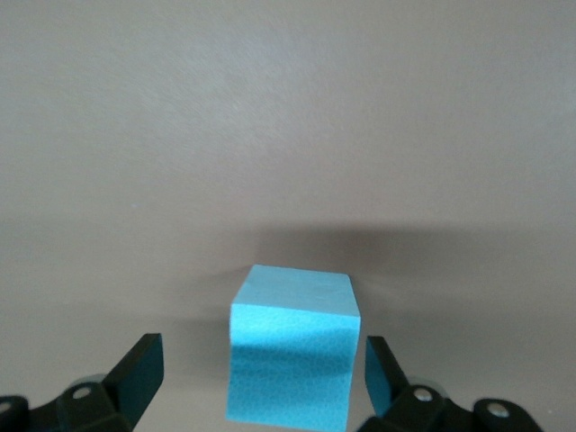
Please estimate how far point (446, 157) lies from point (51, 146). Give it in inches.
9.3

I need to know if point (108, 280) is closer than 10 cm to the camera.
No

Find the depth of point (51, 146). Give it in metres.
0.211

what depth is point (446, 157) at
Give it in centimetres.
20.1

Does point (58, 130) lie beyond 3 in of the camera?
Yes

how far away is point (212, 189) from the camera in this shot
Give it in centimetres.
21.0

